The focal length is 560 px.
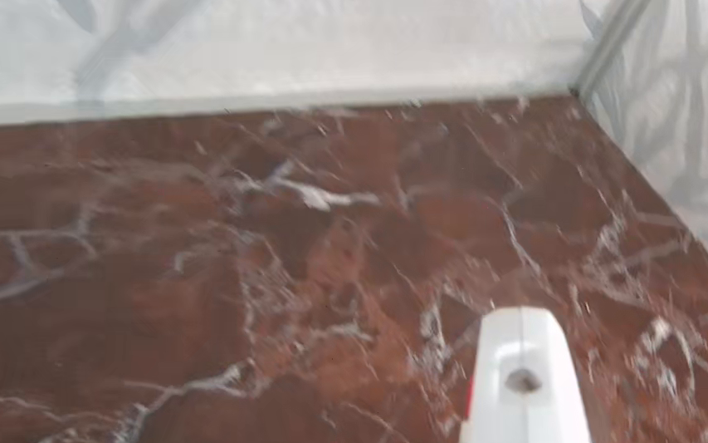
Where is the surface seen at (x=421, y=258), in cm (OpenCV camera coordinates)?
(5.8, 2.9, 47.1)

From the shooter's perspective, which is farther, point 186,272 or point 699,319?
point 699,319

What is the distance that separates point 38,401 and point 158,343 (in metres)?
0.058

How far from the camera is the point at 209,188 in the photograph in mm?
465

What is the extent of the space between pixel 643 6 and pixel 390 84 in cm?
37.4

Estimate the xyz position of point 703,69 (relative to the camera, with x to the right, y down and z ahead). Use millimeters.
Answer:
(448, -188, 634)

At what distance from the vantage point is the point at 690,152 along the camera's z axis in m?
0.665

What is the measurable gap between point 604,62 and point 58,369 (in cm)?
70.2

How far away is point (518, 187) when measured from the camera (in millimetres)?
568

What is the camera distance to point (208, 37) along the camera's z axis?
521 millimetres

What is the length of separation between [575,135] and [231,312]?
0.471 metres

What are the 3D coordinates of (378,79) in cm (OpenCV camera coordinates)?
(3.2, -14.6, 63.5)

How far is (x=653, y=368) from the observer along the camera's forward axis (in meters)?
0.454

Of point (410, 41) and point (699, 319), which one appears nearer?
point (699, 319)

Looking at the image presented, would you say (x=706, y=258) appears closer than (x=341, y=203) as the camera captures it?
No

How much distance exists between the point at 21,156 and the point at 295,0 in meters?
0.227

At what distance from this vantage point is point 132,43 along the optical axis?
19.70 inches

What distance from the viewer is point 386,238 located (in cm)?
47.6

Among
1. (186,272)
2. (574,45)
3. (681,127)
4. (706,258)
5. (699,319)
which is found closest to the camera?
(186,272)

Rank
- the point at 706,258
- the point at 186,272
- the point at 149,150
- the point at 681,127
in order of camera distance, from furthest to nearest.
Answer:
1. the point at 681,127
2. the point at 706,258
3. the point at 149,150
4. the point at 186,272

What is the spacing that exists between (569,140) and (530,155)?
0.087 meters

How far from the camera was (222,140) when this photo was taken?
1.645 feet

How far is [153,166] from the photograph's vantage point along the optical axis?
467 mm
